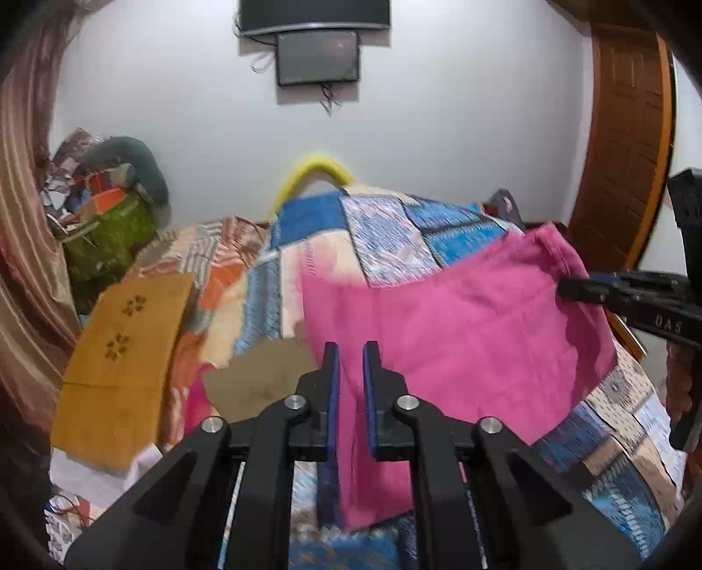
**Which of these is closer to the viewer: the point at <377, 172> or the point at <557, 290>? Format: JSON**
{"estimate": "point at <557, 290>"}

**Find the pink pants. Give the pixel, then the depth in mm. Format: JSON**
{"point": [460, 333], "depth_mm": 144}

